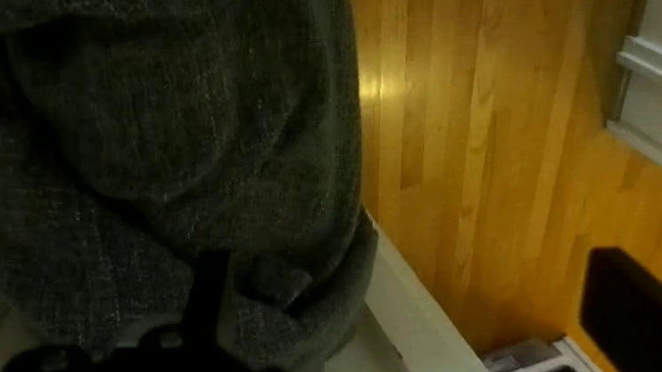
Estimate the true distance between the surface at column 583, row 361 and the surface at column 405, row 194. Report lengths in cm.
85.5 centimetres
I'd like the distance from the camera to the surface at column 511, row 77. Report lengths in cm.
146.8 centimetres
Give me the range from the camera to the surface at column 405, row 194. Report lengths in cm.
154.3 centimetres
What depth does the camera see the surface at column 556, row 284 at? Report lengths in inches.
78.5 inches
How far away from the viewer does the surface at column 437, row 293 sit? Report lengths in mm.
1807 millimetres
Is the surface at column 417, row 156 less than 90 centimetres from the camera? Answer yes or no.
no
